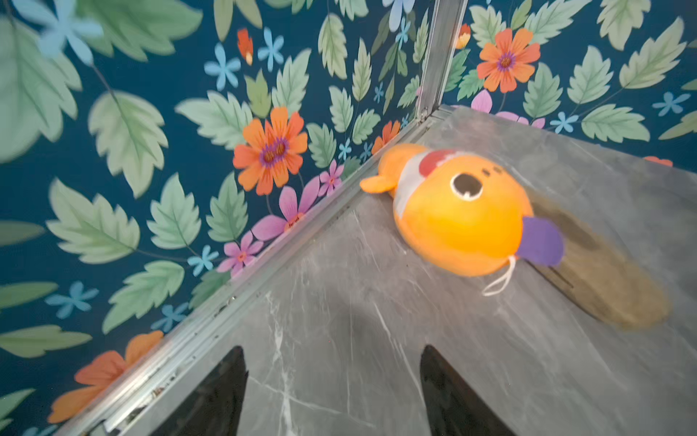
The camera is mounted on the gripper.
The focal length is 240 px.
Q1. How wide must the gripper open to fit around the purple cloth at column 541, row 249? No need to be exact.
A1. 3 cm

